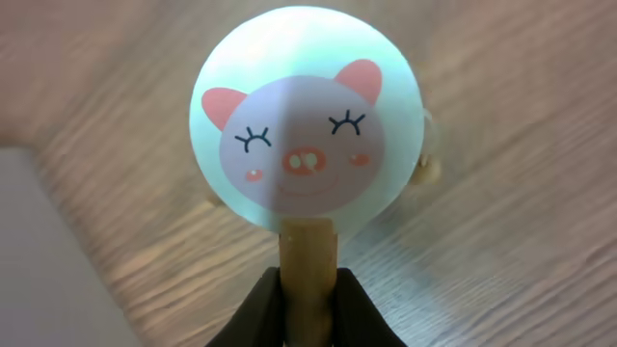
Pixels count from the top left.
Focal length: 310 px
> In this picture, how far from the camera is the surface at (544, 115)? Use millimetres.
Approximately 190 mm
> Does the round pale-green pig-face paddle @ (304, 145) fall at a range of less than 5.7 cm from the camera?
No
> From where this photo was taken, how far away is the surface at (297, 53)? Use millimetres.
Approximately 67 mm
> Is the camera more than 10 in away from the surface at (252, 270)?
No
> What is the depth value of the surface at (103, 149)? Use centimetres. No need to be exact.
Approximately 21 cm
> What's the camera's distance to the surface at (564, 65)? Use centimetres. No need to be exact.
Approximately 19 cm
